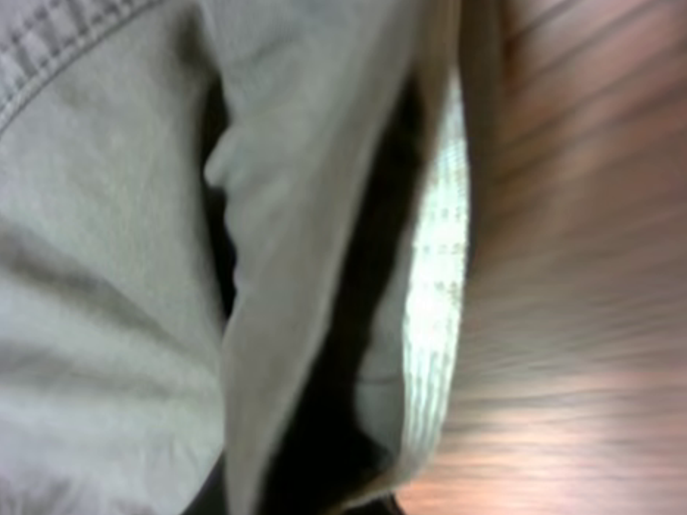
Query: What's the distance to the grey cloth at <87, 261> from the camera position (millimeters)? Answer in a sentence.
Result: The distance between the lens and the grey cloth at <87, 261> is 210 millimeters.
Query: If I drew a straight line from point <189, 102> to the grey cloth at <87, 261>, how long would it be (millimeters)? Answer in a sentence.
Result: Point <189, 102> and the grey cloth at <87, 261> sit about 96 millimeters from each other.
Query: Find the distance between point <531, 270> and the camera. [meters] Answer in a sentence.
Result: Along the camera's viewing axis, point <531, 270> is 0.151 meters out.
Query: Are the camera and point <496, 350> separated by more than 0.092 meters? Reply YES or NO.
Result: YES.
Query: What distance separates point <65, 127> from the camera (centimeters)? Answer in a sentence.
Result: Point <65, 127> is at a depth of 19.2 centimeters.
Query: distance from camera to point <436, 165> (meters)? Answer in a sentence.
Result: In camera coordinates, point <436, 165> has a depth of 0.144 meters.
